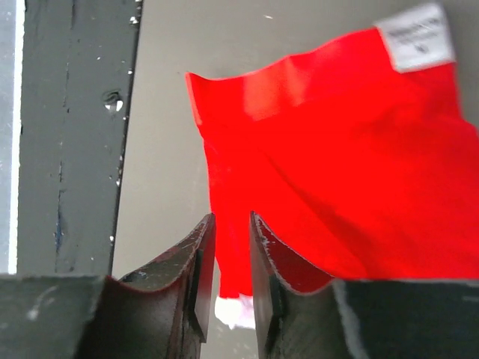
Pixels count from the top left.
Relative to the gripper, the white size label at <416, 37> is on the right.
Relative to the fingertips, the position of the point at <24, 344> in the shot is lower.
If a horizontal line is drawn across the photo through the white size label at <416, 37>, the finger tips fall below it.
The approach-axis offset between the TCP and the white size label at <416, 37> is 83 millimeters.
